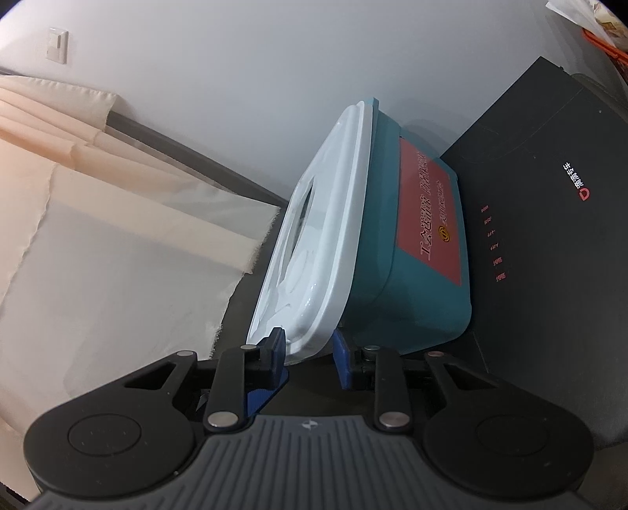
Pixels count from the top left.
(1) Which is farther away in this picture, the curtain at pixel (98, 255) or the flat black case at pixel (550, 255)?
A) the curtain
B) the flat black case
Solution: A
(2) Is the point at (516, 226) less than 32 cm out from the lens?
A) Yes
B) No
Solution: A
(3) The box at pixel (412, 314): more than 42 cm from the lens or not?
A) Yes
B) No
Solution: B
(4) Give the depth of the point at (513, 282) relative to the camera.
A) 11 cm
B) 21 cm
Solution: B
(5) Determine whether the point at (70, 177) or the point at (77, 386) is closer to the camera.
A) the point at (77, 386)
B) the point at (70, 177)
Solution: A
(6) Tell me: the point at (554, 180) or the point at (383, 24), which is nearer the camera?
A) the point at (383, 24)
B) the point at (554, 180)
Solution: B
